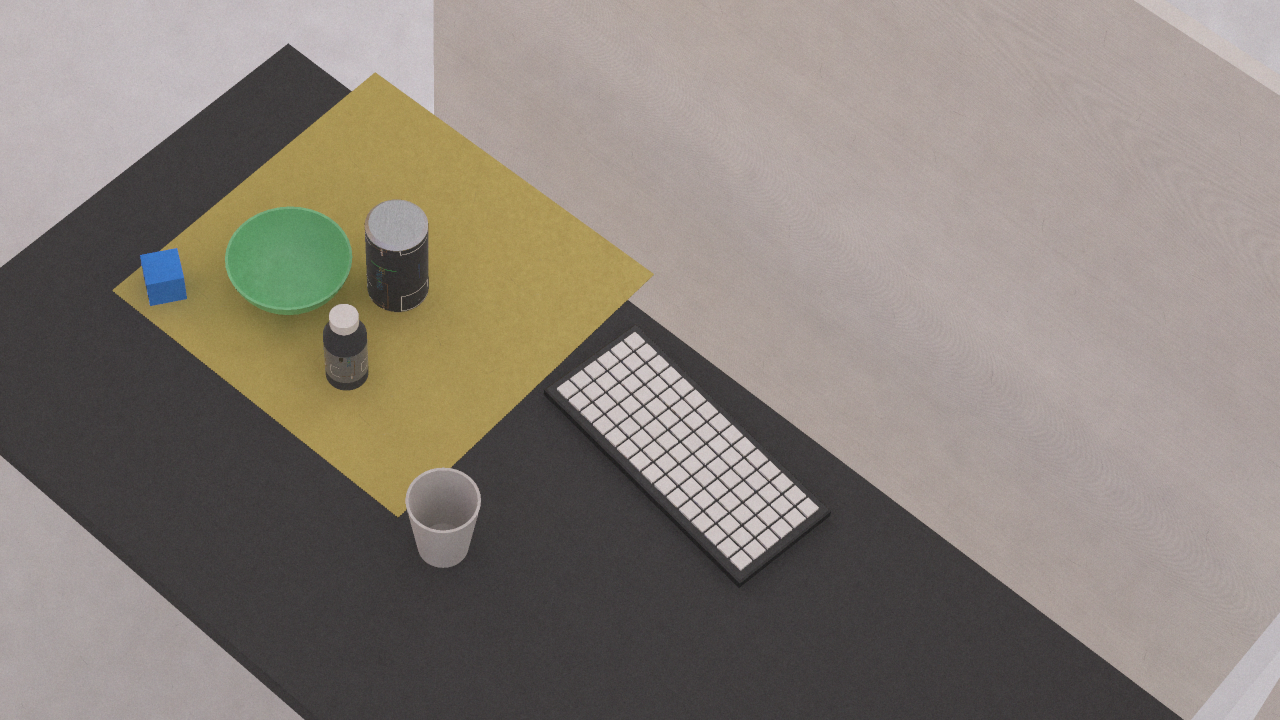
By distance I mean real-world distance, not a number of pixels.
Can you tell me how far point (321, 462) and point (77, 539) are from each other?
0.961 meters

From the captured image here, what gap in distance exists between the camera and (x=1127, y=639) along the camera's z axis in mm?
3032

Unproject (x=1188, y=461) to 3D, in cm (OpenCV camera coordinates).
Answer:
(58.1, 10.7, 272.0)

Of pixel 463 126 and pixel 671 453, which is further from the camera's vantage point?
pixel 463 126

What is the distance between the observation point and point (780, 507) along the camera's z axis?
2636 millimetres

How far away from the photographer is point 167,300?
2.739 meters

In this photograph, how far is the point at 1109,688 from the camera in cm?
256.7

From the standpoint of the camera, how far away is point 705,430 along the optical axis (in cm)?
268.1

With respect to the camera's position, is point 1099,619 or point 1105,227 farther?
point 1099,619

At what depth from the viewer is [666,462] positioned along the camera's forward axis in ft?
8.716

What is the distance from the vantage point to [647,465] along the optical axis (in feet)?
8.716

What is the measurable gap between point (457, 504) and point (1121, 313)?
70.6cm

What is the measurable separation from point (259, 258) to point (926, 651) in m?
0.827

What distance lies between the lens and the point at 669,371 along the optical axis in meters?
2.718

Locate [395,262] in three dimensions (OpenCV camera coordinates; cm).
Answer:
(-25.4, -10.1, 267.2)

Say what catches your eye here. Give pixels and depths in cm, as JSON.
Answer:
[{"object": "cup", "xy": [443, 515], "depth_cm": 260.5}, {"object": "bottle", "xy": [345, 348], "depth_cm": 263.3}]

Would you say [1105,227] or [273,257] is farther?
[273,257]

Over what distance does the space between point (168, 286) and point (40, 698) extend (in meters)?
0.878
